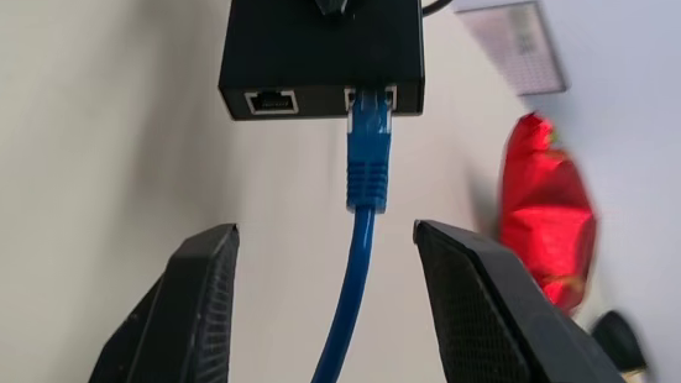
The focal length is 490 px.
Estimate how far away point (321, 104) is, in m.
0.15
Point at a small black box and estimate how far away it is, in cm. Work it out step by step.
Location: (294, 61)
Endpoints: (226, 40), (421, 34)
Size in the image = √((421 − 226)² + (40 − 34)²) = 195 px
Real size ≈ 5.9 cm
Depth = focal length × real size / size in the image = 490 × 5.9 / 195 = 14.8 cm
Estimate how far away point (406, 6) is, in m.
0.14
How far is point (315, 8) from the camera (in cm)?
14.9
